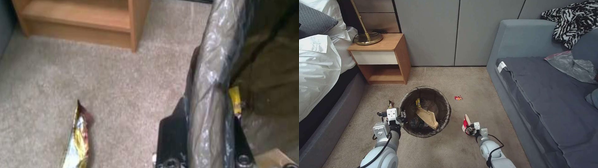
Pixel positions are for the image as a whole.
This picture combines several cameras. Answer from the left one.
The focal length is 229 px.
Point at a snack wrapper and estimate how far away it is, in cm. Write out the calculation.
Position in the image: (71, 153)
Opposite edges: (64, 156), (88, 163)
Size in pixels = sqrt((88 - 64)^2 + (163 - 156)^2) = 25 px
Actual size ≈ 6.0 cm
Distance from the camera = focal length * actual size / size in pixels = 229 * 6.0 / 25 = 55.0 cm
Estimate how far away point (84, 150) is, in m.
0.558
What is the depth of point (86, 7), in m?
0.813
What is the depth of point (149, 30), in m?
0.867
